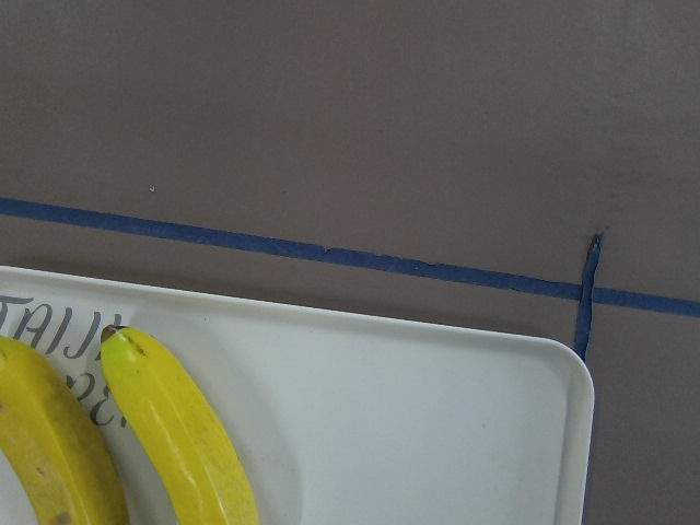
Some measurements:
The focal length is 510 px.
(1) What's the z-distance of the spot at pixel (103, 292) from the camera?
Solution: about 11.8 inches
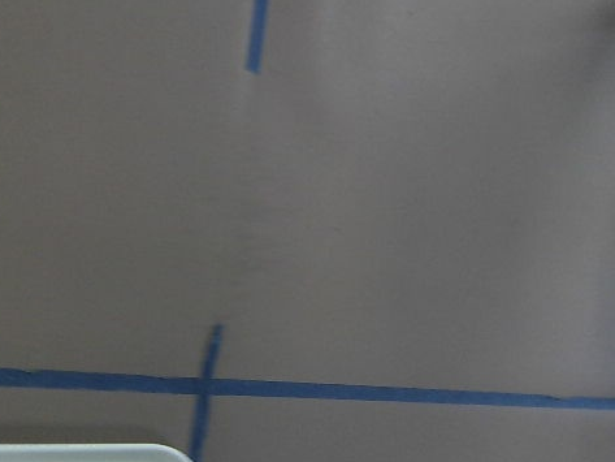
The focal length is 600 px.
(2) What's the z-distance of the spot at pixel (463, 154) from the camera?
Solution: about 18.7 inches
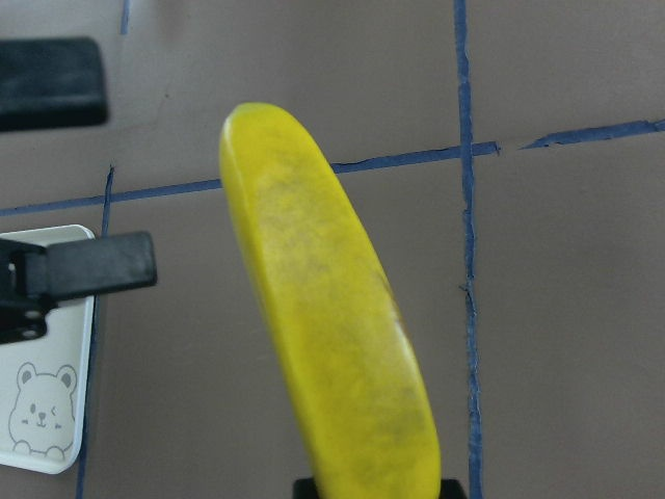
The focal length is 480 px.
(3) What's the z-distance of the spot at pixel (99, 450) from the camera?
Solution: about 19.5 inches
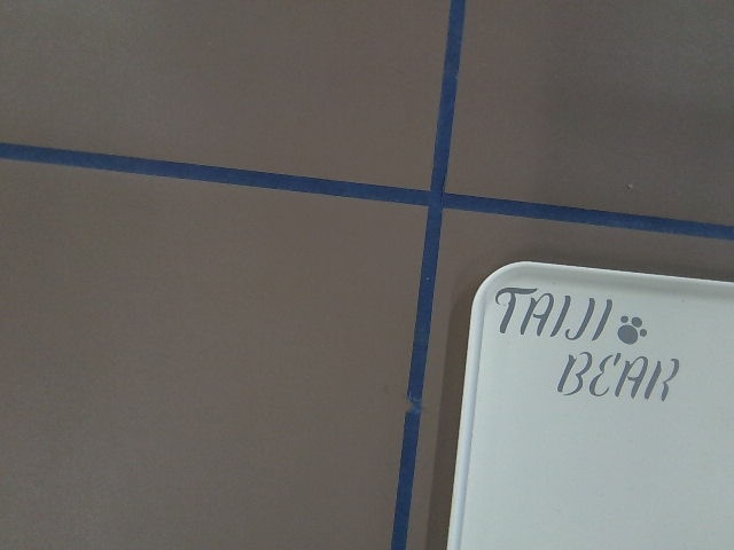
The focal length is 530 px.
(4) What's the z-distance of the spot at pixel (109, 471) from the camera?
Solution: about 13.5 inches
